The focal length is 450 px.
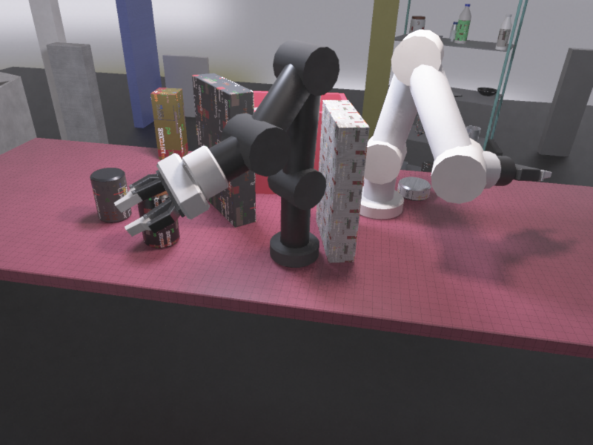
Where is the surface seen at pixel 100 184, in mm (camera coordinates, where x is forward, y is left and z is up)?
(980, 428, 83)

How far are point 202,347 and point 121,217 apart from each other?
84.9 centimetres

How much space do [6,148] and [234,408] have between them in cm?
172.5

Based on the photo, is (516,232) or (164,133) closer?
(516,232)

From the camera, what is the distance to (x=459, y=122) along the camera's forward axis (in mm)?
867

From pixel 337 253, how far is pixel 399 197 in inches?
11.63

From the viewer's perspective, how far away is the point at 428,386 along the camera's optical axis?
5.226ft

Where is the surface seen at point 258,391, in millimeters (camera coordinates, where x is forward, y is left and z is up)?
(1554, 132, -584)

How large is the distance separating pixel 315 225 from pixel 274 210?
0.122 meters

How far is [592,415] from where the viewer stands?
4.948ft

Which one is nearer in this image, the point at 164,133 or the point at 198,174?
the point at 198,174

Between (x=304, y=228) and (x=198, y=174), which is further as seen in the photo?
(x=304, y=228)

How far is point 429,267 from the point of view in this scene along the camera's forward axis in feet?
3.006

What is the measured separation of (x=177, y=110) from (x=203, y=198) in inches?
28.80

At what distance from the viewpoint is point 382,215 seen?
1.075 metres

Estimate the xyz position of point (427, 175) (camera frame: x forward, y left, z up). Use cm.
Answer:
(132.9, -38.7, 13.9)

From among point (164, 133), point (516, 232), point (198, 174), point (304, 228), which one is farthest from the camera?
point (164, 133)

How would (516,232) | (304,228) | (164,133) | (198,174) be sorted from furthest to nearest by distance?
1. (164,133)
2. (516,232)
3. (304,228)
4. (198,174)

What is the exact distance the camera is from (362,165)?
2.683 feet

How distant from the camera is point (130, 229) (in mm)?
651

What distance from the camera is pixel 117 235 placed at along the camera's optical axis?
98.7cm

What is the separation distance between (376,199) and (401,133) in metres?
0.172

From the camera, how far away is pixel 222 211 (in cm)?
107.7
